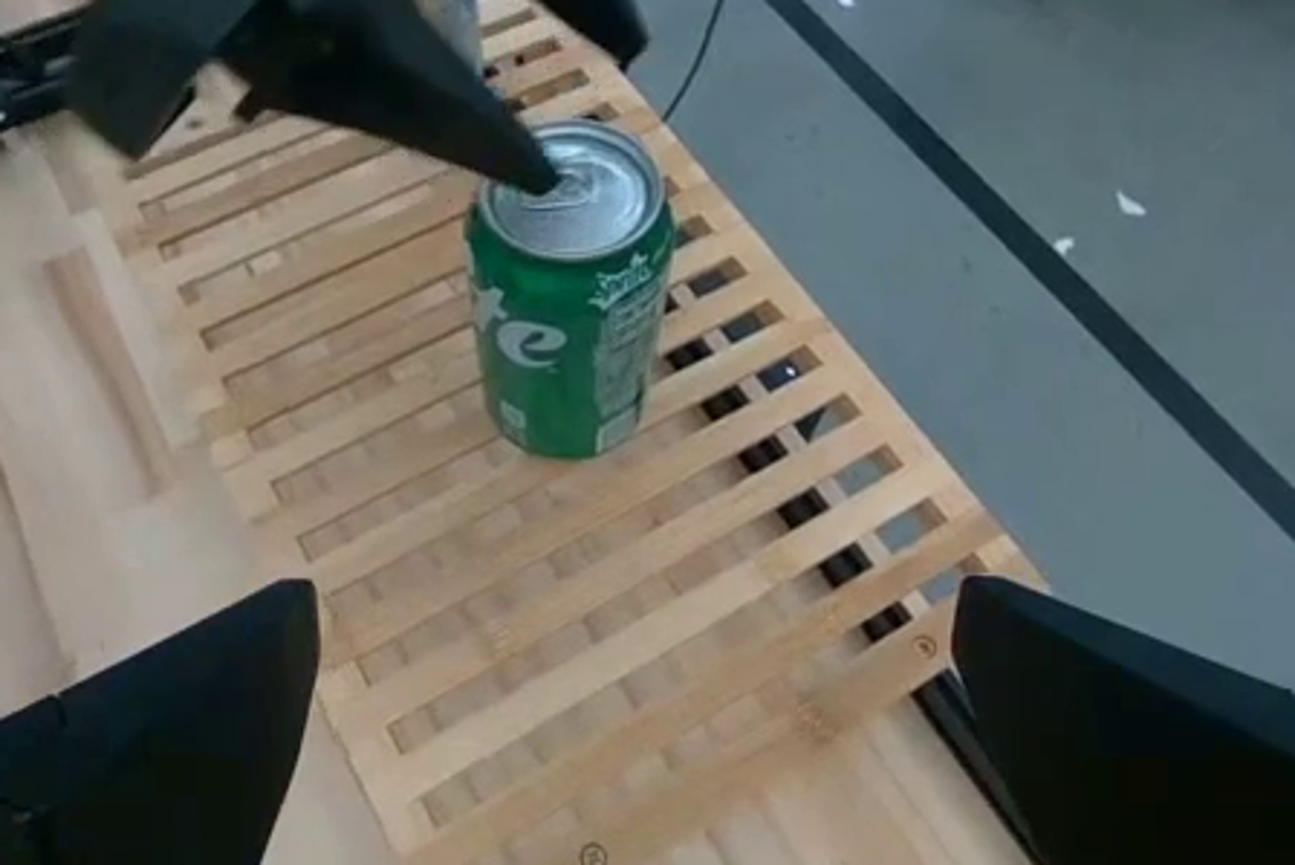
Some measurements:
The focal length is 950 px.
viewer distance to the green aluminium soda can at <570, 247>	26.9 cm
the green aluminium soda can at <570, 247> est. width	5.9 cm
